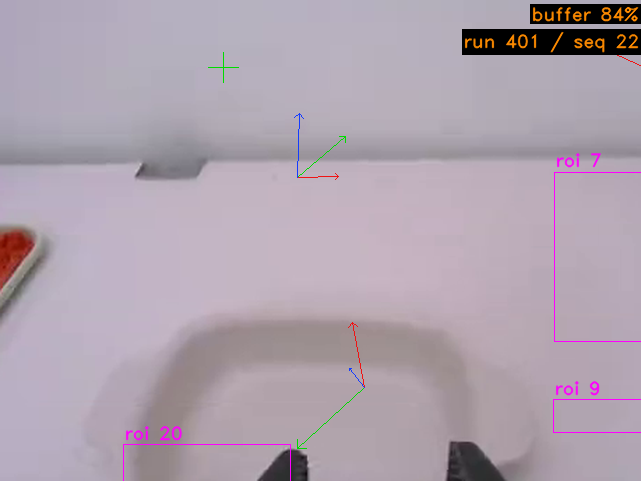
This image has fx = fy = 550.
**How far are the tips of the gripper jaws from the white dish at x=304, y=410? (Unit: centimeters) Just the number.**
25.6

